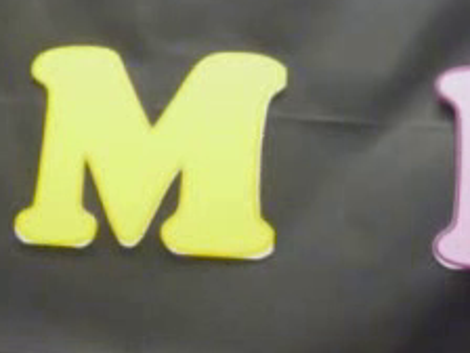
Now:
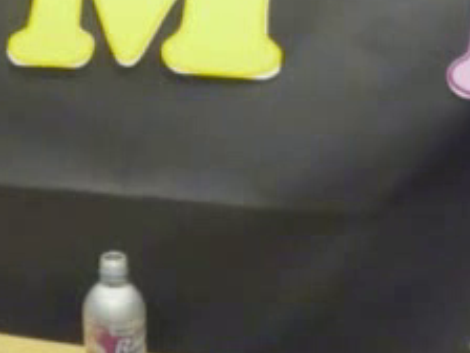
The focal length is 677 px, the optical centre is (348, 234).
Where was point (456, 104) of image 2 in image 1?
[443, 274]
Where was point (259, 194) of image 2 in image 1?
out of view
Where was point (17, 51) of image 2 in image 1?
[24, 229]
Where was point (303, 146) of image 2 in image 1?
[298, 321]
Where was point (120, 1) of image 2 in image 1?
[119, 182]
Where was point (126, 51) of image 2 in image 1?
[127, 232]
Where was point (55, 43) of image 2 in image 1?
[60, 222]
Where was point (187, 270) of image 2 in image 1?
out of view
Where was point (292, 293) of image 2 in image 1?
out of view
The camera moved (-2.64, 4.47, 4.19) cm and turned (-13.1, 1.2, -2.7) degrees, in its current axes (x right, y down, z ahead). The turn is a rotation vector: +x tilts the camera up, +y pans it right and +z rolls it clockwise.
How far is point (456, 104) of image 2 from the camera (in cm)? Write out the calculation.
In image 1: (443, 274)
Lens distortion: too large to triangulate
Depth by eye ≈ 83.8 cm
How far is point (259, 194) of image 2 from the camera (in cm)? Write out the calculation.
In image 1: out of view, so can't triangulate
Depth by eye ≈ 86.2 cm
